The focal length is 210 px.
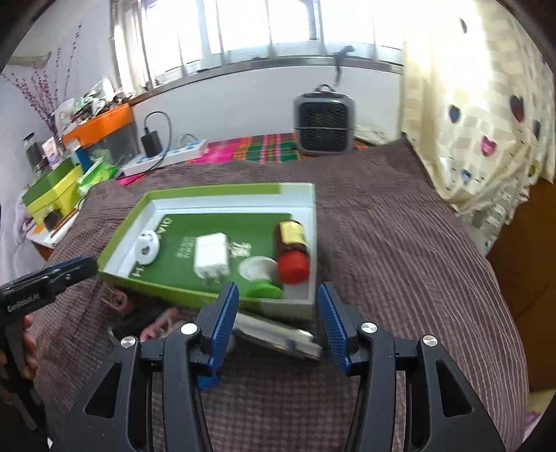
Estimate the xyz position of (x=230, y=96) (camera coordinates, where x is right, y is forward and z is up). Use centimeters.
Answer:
(-13.3, 51.2, 39.2)

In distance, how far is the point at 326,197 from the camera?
28.5 cm

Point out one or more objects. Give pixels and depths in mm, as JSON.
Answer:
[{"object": "flat silvery packet", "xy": [278, 339], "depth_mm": 145}]

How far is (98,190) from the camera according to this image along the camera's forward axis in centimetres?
37.6

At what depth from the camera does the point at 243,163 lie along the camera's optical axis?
34.6 centimetres

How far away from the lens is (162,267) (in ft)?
0.71

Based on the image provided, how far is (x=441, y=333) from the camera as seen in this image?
0.12 m

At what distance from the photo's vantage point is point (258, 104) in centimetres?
52.1

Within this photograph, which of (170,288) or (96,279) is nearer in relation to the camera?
(170,288)

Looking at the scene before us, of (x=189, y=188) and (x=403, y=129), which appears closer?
(x=189, y=188)

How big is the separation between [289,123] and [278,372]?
581 millimetres

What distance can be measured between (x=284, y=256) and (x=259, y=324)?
2.40 inches

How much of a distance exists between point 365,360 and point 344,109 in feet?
1.26

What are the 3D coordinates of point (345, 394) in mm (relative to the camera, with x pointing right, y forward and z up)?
(47, 110, -110)

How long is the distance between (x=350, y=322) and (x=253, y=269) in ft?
0.36

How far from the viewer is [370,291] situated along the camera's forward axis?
17.8 centimetres

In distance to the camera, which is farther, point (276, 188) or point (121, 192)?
point (121, 192)

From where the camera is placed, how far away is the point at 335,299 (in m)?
0.10
